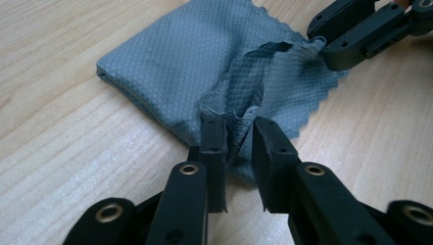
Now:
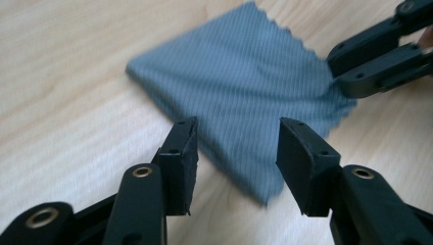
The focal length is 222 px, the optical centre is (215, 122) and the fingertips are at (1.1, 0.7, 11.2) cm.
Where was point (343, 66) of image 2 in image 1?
[327, 37]
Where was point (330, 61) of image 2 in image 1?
[310, 34]
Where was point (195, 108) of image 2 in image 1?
[175, 111]
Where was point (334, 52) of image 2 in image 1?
[313, 25]
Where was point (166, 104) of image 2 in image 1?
[145, 107]
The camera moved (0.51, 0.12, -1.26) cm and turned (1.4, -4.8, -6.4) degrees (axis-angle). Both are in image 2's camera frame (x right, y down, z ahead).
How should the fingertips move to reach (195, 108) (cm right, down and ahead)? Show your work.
Match in image 1: (175, 111)
Lens distortion: small
With the camera's turn undone = (175, 111) rotated by (-1.4, 4.8, 6.4) degrees = (195, 113)
Shift in y = 113 - 108 = 5 px, too small to triangulate
Estimated depth ≈ 12.7 cm
Right of the camera = (x - centre x) × depth / focal length = (195 - 215) × 12.7 / 222 = -1.1 cm
Down from the camera = (y - centre y) × depth / focal length = (108 - 122) × 12.7 / 222 = -0.8 cm
From the fingertips = (right, down, depth) - fingertips = (-1.1, -0.8, 12.7) - (1.1, 0.7, 11.2) = (-2.2, -1.5, 1.5) cm
Is that point where the fingertips would close? no
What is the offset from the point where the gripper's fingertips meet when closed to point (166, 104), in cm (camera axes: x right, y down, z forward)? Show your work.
Match in image 1: (145, 107)
Lens distortion: small
With the camera's turn undone = (145, 107) rotated by (-1.4, 4.8, 6.4) degrees = (167, 106)
Shift in y = 106 - 104 = 2 px, too small to triangulate
Estimated depth ≈ 14.1 cm
Right of the camera = (x - centre x) × depth / focal length = (166 - 215) × 14.1 / 222 = -3.1 cm
Down from the camera = (y - centre y) × depth / focal length = (104 - 122) × 14.1 / 222 = -1.1 cm
From the fingertips = (right, down, depth) - fingertips = (-3.1, -1.1, 14.1) - (1.1, 0.7, 11.2) = (-4.2, -1.8, 2.9) cm
Is that point where the fingertips would close? no
